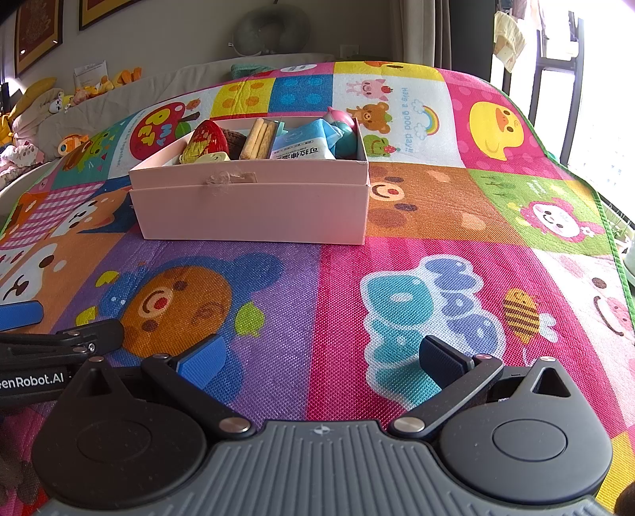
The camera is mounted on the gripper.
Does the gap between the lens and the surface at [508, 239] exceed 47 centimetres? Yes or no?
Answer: no
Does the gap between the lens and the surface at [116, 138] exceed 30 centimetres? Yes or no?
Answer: yes
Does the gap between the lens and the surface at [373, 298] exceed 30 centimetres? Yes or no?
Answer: no
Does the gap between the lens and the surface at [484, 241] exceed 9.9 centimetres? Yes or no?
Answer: yes
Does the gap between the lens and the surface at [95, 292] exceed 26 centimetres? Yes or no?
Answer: no
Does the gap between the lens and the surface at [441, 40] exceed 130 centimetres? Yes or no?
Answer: no
